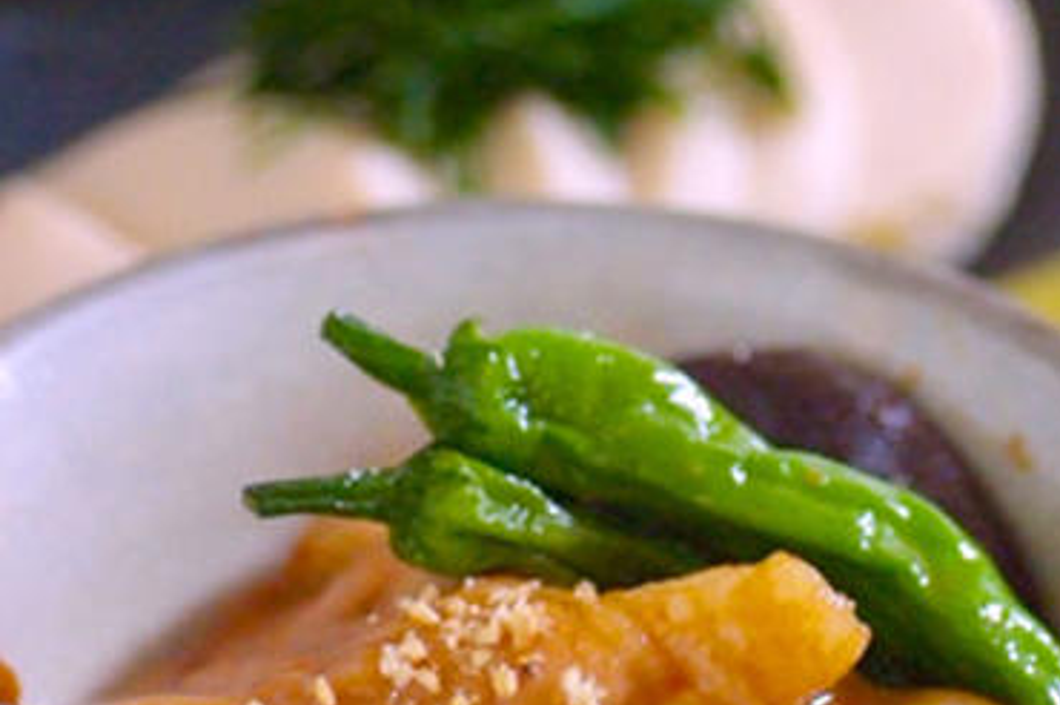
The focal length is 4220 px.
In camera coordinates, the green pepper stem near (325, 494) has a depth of 365 millimeters.
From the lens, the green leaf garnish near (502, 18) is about 508 millimeters away.
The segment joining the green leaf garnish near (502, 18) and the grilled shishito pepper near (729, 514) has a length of 156 millimeters.
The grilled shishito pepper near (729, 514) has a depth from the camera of 366 millimeters.
